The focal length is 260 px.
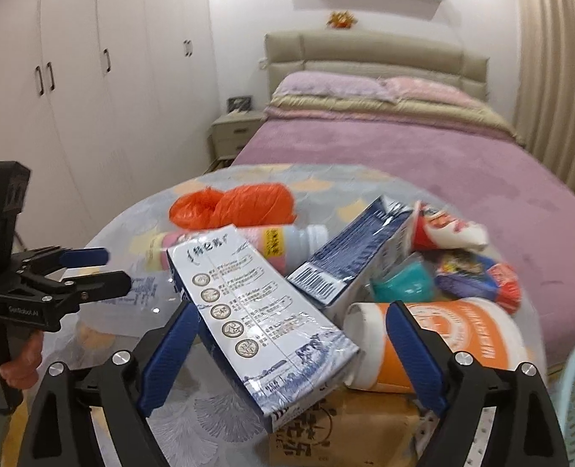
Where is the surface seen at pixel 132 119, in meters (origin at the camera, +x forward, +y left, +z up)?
(1.153, 0.866, 0.637)

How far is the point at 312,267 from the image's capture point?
17.5cm

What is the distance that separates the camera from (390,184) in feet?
1.143

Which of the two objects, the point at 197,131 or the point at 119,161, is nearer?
the point at 119,161

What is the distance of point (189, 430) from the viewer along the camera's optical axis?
13.5 centimetres

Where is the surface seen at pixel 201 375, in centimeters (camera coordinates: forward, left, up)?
(17.1, 6.7, -10.9)

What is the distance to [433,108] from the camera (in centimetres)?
127.4

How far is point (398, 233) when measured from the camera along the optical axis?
0.200 metres

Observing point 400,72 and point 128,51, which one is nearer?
point 128,51

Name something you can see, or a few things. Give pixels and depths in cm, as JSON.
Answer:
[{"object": "teal cup", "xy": [405, 284], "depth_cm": 18.1}, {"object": "white-and-blue milk carton", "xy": [261, 326], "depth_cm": 11.7}, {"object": "orange-and-white cup", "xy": [464, 343], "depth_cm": 11.8}, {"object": "brown cardboard box", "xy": [337, 436], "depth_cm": 10.7}]

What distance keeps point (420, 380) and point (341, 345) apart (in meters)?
0.044

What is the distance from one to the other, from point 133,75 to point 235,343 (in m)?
1.595

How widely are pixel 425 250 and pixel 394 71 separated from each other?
6.662 ft

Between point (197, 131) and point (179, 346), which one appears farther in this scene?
point (197, 131)

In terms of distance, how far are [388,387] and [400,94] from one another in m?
1.680

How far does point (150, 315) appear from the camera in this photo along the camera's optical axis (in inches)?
6.74

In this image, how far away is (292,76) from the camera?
1539 millimetres

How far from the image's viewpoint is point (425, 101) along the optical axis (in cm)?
131.3
